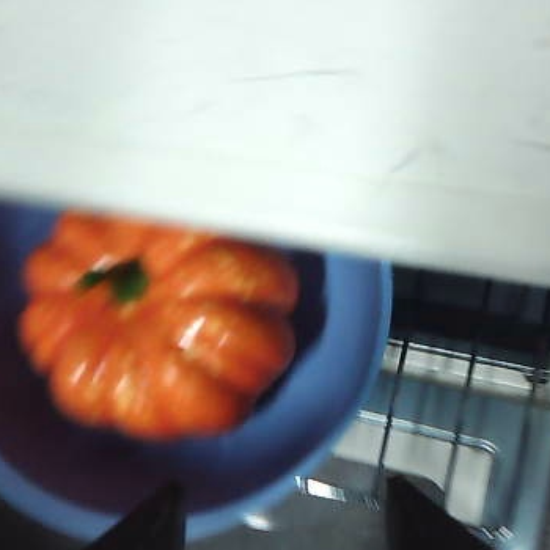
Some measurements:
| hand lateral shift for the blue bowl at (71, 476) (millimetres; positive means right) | -62 |
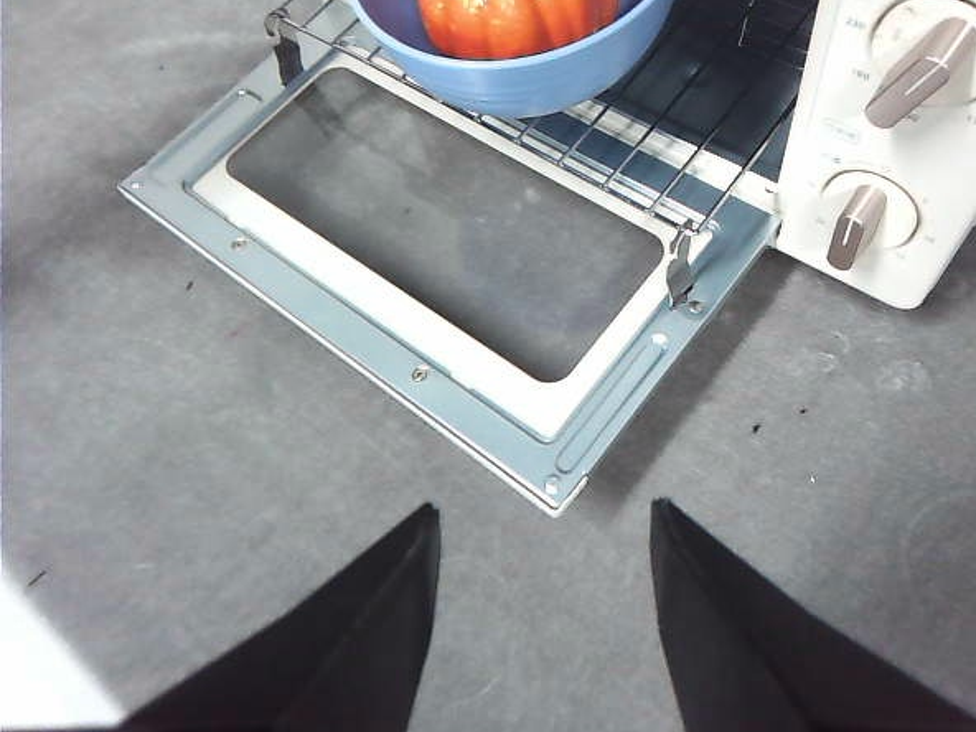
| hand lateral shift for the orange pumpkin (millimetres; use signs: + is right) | -20 |
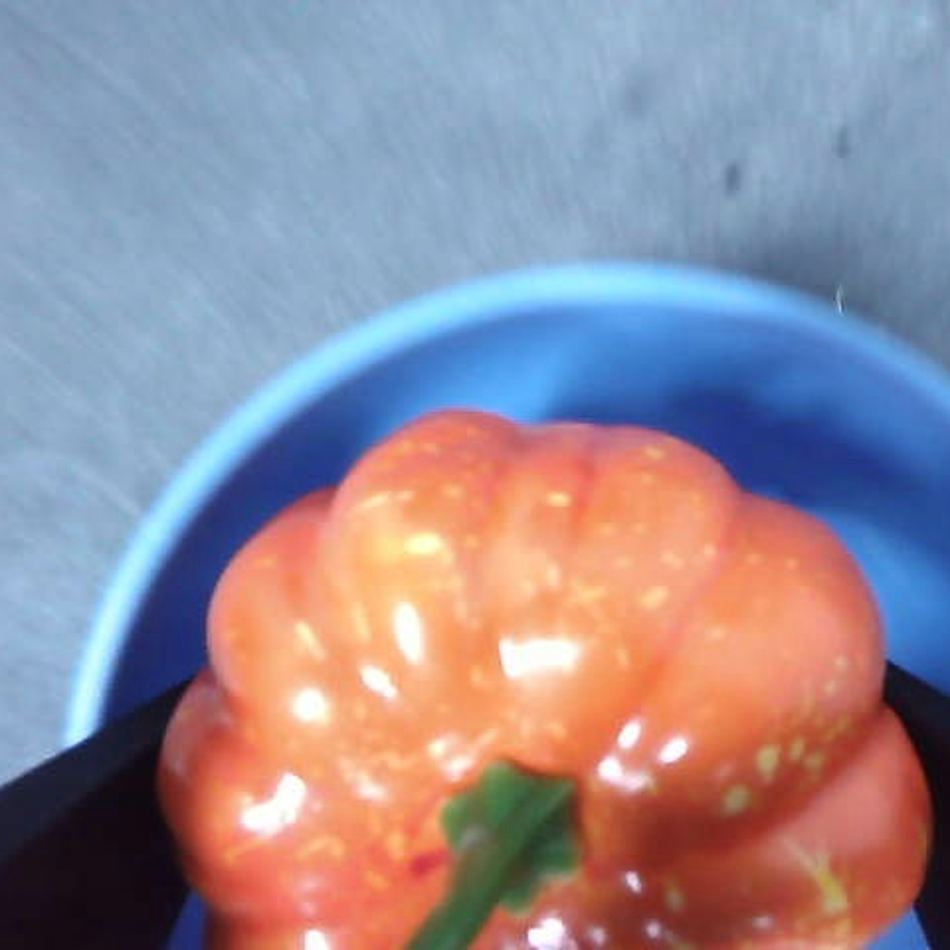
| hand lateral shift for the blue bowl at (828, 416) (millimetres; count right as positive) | +42 |
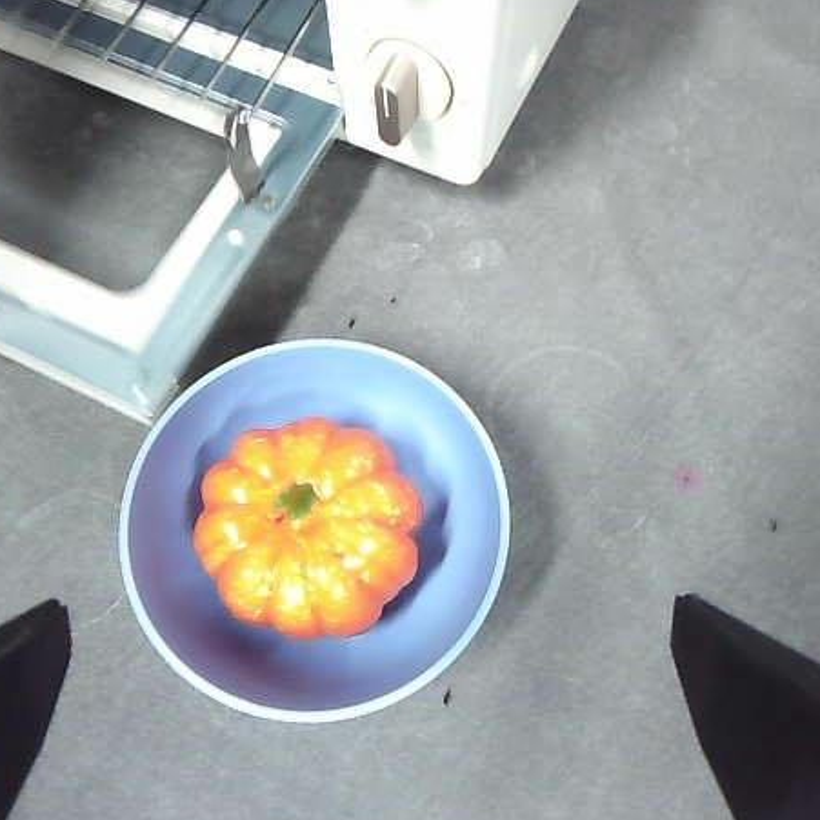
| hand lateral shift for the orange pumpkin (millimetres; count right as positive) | -22 |
